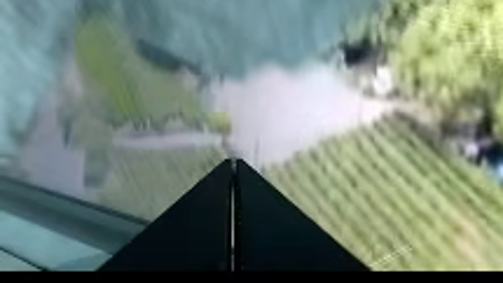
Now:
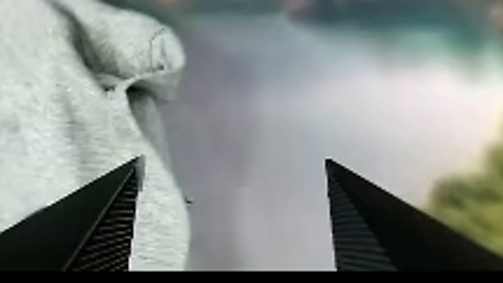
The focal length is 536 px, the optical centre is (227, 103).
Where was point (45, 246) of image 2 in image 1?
on the gripper
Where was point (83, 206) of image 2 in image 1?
on the gripper
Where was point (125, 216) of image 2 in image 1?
on the gripper
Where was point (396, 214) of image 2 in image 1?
on the gripper
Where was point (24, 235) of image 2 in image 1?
on the gripper
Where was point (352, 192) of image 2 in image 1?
on the gripper
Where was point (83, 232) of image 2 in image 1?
on the gripper
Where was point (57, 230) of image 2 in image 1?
on the gripper
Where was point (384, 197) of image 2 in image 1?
on the gripper
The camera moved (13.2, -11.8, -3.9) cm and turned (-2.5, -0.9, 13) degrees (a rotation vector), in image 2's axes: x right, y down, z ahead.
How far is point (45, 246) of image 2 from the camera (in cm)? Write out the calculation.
Match in image 1: it moves with the camera, so can't triangulate
Depth ~ 12.8 cm
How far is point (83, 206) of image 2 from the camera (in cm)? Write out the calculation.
Match in image 1: it moves with the camera, so can't triangulate
Depth ~ 15.1 cm
